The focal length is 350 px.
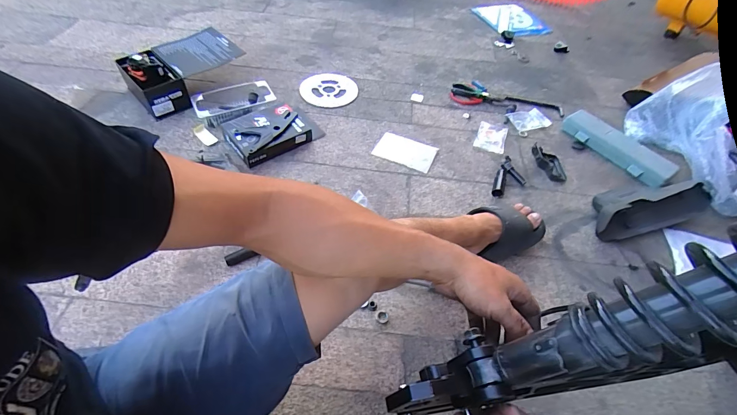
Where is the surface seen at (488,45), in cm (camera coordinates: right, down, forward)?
(43.5, -58.9, 129.7)

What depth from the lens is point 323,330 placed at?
398mm

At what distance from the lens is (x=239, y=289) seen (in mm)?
383

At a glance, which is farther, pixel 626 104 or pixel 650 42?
pixel 650 42

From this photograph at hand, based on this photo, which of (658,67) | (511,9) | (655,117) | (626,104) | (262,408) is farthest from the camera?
(511,9)

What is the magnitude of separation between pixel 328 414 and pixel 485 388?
355mm

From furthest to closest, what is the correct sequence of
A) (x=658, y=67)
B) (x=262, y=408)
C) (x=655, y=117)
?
(x=658, y=67), (x=655, y=117), (x=262, y=408)

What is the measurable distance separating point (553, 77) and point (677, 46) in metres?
0.623

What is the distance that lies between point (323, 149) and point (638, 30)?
144.1 centimetres

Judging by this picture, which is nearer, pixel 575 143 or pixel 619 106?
pixel 575 143

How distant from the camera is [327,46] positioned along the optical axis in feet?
3.897

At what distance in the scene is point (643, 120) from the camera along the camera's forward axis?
980mm

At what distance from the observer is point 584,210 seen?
2.693 feet

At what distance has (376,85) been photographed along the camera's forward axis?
1080 mm

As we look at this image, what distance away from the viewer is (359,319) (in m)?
0.631

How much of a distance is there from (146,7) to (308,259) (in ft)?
4.470

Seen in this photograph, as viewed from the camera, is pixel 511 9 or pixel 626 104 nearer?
pixel 626 104

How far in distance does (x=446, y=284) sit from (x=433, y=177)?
51.2 centimetres

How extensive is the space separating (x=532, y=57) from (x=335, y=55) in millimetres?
698

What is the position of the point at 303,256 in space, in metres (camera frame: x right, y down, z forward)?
(-0.063, 0.048, 0.338)

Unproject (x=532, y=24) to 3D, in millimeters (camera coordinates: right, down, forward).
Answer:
(641, -715, 1394)

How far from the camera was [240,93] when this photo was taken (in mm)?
952

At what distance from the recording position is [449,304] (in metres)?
0.660
